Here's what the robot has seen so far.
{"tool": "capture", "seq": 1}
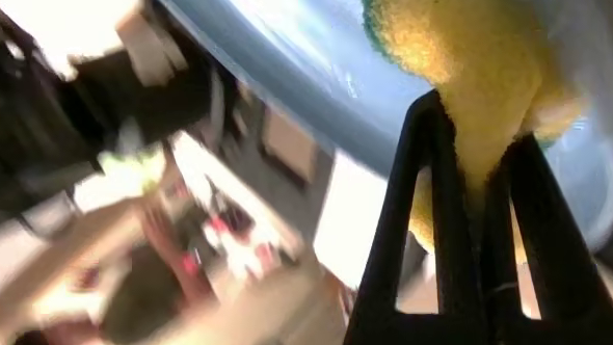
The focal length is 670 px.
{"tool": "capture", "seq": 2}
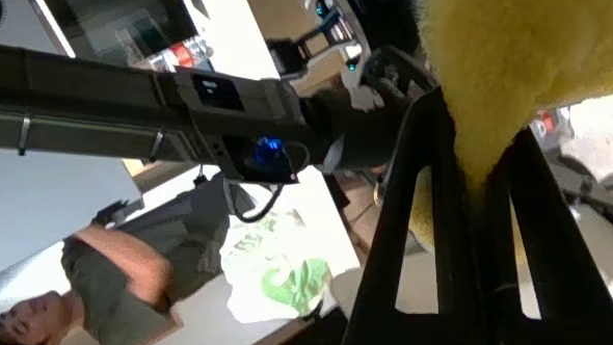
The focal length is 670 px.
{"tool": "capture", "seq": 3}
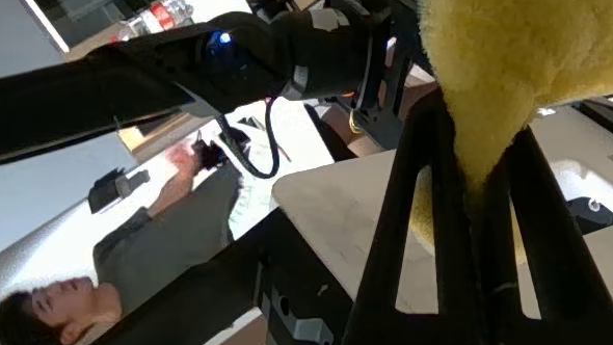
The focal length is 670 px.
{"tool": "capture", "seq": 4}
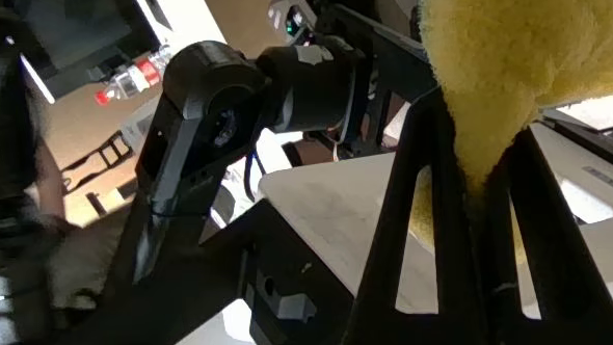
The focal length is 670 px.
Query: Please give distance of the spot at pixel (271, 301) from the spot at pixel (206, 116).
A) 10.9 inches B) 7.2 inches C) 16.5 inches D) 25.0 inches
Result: A)
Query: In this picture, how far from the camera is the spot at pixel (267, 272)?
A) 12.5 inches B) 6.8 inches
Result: A)
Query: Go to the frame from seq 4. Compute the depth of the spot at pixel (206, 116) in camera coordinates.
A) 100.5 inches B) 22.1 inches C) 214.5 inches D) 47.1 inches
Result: B)
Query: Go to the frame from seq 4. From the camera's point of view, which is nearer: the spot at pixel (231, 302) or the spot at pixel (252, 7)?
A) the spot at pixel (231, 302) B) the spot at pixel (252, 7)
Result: A)
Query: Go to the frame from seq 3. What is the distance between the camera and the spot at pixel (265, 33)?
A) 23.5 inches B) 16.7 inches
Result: A)
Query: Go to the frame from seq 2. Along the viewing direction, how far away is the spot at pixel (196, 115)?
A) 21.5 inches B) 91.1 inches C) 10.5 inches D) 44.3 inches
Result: A)
